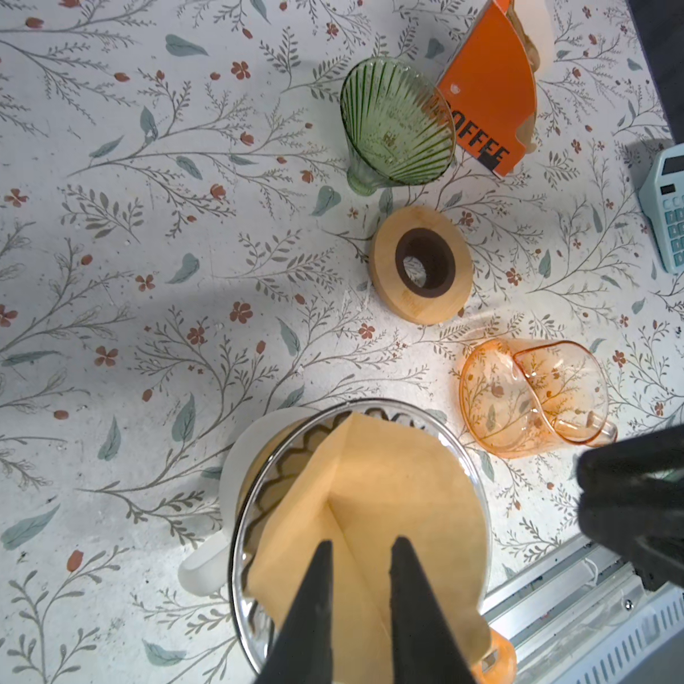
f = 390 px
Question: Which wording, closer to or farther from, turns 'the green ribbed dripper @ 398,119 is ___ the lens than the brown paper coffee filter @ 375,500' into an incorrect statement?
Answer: closer to

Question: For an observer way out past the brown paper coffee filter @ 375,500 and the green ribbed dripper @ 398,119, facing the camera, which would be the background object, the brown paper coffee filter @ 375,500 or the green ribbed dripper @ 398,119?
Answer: the brown paper coffee filter

